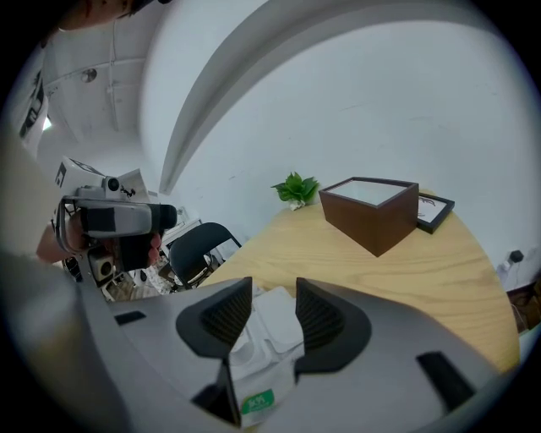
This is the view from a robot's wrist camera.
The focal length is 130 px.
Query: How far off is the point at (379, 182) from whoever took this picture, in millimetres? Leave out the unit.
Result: 250
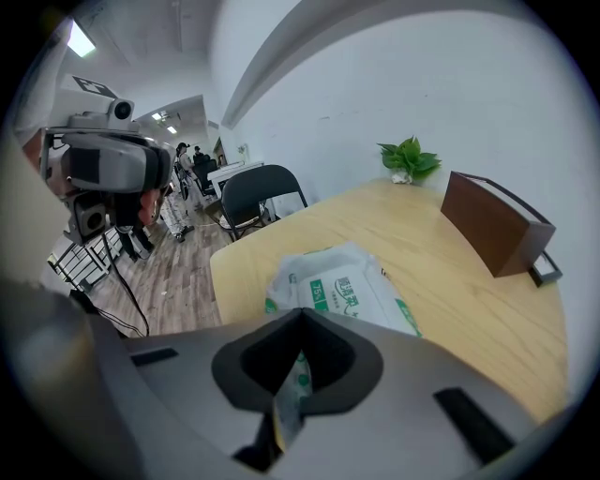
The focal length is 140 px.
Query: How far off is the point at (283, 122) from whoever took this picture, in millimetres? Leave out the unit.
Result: 836
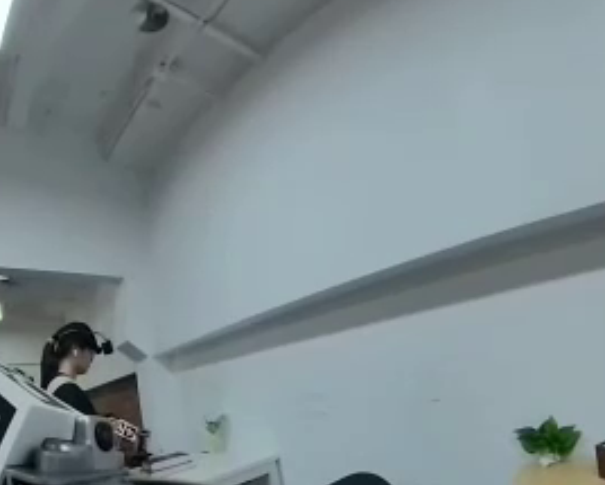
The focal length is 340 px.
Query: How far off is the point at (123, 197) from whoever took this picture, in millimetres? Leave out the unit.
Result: 3328
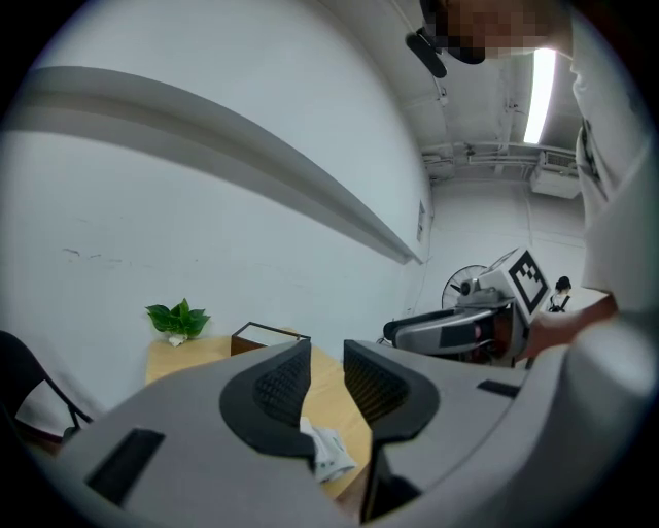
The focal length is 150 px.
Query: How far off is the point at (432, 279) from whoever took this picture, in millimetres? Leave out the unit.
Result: 2348
